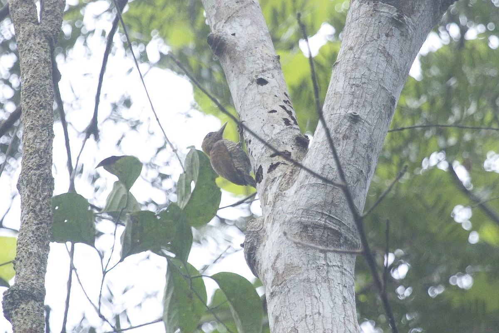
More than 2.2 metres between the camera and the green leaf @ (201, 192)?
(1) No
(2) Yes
1
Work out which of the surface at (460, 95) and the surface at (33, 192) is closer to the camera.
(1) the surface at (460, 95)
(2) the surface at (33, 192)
2
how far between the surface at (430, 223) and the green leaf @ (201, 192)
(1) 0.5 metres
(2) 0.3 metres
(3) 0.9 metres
3
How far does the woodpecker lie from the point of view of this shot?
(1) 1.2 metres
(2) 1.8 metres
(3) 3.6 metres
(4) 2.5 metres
4
